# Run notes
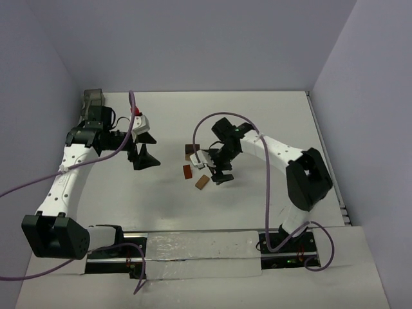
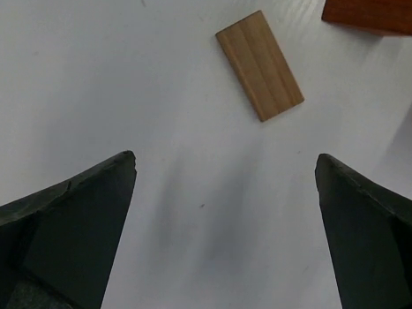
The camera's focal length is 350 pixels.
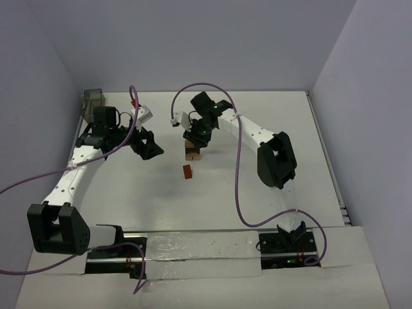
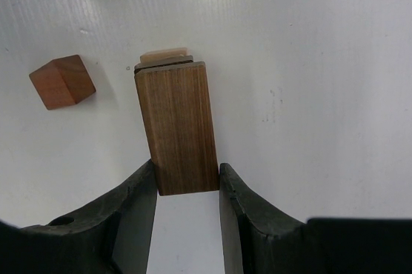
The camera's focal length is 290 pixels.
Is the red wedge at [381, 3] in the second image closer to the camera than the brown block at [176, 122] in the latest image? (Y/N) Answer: N
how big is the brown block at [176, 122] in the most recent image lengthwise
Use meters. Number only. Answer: 0.061
